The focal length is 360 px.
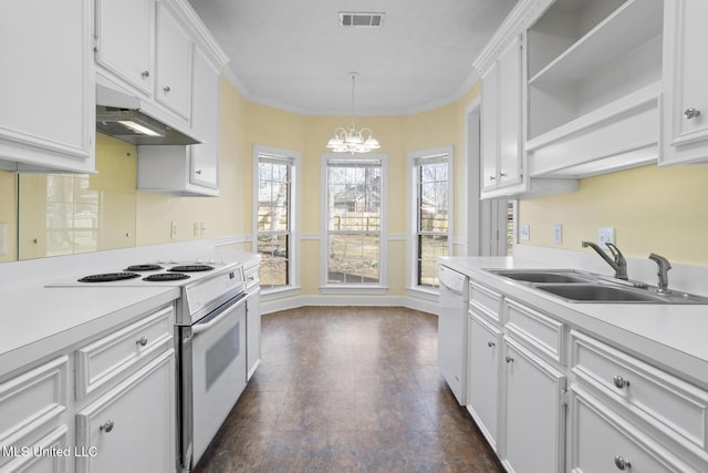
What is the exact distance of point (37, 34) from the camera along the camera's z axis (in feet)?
3.81

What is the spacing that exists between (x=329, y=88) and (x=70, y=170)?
3444mm

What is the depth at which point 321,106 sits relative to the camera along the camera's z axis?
4949 millimetres

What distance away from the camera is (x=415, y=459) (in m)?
1.85

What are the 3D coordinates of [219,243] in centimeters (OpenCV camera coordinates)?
(-140, 7, 378)

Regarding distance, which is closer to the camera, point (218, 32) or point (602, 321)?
point (602, 321)

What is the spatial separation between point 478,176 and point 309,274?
2.62m

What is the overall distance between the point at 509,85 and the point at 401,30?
1.28 metres

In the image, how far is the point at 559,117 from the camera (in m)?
2.12

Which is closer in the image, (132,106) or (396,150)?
(132,106)

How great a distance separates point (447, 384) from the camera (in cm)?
270

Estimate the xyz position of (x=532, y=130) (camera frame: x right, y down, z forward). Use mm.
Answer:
(1038, -617, 2105)

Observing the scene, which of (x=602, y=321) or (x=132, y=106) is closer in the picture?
(x=602, y=321)

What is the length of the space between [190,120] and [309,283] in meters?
3.25

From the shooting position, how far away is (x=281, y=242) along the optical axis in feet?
16.5

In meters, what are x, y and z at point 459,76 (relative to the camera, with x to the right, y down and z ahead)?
(1.17, -1.77, 4.03)

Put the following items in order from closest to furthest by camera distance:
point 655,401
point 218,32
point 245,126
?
point 655,401, point 218,32, point 245,126

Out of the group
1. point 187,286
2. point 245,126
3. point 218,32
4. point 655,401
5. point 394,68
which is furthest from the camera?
point 245,126

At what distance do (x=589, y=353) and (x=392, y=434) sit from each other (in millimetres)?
1330

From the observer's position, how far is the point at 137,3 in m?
1.74

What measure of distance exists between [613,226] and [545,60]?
40.3 inches

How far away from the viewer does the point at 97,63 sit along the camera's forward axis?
4.84 feet

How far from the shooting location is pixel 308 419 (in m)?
2.21
